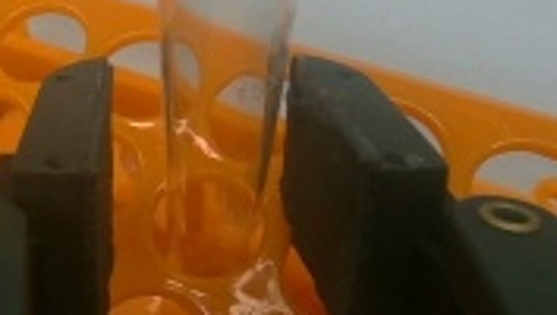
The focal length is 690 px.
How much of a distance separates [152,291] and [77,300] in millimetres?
30

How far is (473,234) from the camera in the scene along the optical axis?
0.250 feet

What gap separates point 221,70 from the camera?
82 mm

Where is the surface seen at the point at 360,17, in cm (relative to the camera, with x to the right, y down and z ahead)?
(2.2, -3.9, 19.5)

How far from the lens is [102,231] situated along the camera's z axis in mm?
78

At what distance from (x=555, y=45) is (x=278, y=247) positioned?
0.404ft

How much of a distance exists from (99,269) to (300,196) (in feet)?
0.099

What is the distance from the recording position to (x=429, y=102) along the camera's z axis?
0.119m

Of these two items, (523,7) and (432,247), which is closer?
(432,247)

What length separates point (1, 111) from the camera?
0.120 m

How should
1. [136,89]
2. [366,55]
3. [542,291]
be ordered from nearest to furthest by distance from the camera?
1. [542,291]
2. [136,89]
3. [366,55]

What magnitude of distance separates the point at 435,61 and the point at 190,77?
0.118 m

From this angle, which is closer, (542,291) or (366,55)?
(542,291)

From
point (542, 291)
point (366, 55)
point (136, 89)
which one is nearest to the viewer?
point (542, 291)

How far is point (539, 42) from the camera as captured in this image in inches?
7.57

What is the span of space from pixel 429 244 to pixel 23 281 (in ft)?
0.148

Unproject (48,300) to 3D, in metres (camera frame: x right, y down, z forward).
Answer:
(-0.026, 0.017, 0.076)

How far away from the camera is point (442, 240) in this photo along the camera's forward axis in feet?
0.262

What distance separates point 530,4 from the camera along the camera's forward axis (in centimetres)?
19.9

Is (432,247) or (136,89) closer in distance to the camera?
(432,247)

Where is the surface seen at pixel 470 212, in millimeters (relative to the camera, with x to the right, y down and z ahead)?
(20, 6, 80)

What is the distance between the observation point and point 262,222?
10.1 cm
